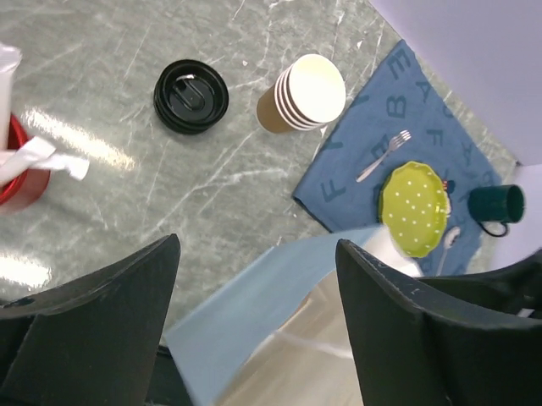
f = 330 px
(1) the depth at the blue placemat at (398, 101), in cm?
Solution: 67.0 centimeters or so.
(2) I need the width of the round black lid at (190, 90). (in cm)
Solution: It measures about 9.4 centimeters.
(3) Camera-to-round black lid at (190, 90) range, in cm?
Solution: Depth: 43.3 centimeters.
